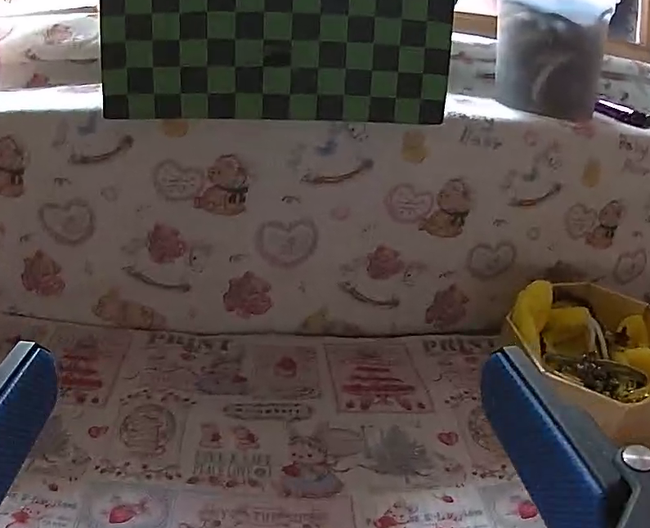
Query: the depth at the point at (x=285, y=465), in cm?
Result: 21.7 cm
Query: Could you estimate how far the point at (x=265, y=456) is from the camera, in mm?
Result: 220 mm
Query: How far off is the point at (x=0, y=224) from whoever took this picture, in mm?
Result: 258 mm
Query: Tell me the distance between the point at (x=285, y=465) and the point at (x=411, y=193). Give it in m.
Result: 0.162 m
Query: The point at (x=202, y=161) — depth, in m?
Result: 0.257 m
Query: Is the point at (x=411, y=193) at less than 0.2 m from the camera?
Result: no
